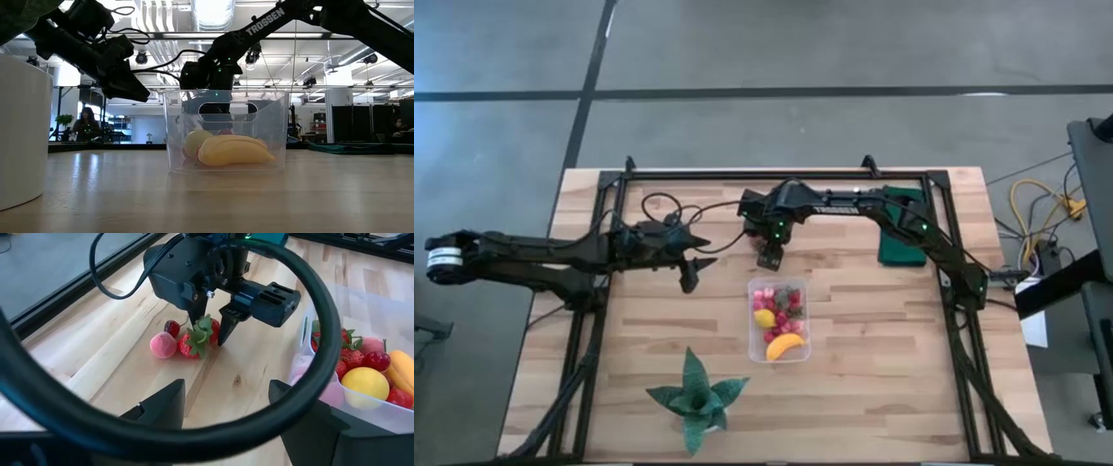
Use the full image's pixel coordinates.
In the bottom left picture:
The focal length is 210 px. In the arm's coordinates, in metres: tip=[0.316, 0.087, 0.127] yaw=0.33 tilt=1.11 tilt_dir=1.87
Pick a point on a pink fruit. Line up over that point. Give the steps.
Pink fruit: pixel (164, 344)
Going straight down, the gripper lands at: (209, 460)
Offset right in the image ~ -0.058 m
Offset up in the image ~ 0.120 m
Image right, in the arm's axes = (cos(yaw), sin(yaw)) = (cos(0.33), sin(0.33)) = (0.946, 0.324)
Image up, in the arm's axes = (-sin(yaw), cos(yaw)) = (-0.324, 0.946)
Move = offset right * image right + offset up * image up = -0.058 * (0.946, 0.324) + 0.120 * (-0.324, 0.946) = (-0.094, 0.095) m
Target = tip + move = (0.316, 0.087) + (-0.094, 0.095) = (0.222, 0.182) m
Distance to move = sqrt((-0.094)**2 + 0.095**2) = 0.134 m
Lined up to begin with (within 0.02 m)? 0.134 >= 0.02, so no
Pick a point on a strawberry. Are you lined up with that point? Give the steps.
Strawberry: pixel (193, 344)
Going straight down, the gripper lands at: (209, 460)
Offset right in the image ~ -0.023 m
Offset up in the image ~ 0.124 m
Image right, in the arm's axes = (cos(yaw), sin(yaw)) = (cos(0.33), sin(0.33)) = (0.946, 0.324)
Image up, in the arm's axes = (-sin(yaw), cos(yaw)) = (-0.324, 0.946)
Move = offset right * image right + offset up * image up = -0.023 * (0.946, 0.324) + 0.124 * (-0.324, 0.946) = (-0.062, 0.110) m
Target = tip + move = (0.316, 0.087) + (-0.062, 0.110) = (0.254, 0.197) m
Distance to move = sqrt((-0.062)**2 + 0.110**2) = 0.126 m
Lined up (within 0.02 m)? 0.126 >= 0.02, so no
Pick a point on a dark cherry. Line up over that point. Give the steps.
Dark cherry: pixel (173, 328)
Going straight down, the gripper lands at: (209, 460)
Offset right in the image ~ -0.052 m
Offset up in the image ~ 0.154 m
Image right, in the arm's axes = (cos(yaw), sin(yaw)) = (cos(0.33), sin(0.33)) = (0.946, 0.324)
Image up, in the arm's axes = (-sin(yaw), cos(yaw)) = (-0.324, 0.946)
Move = offset right * image right + offset up * image up = -0.052 * (0.946, 0.324) + 0.154 * (-0.324, 0.946) = (-0.099, 0.129) m
Target = tip + move = (0.316, 0.087) + (-0.099, 0.129) = (0.217, 0.216) m
Distance to move = sqrt((-0.099)**2 + 0.129**2) = 0.163 m
Lined up to begin with (within 0.02 m)? 0.163 >= 0.02, so no
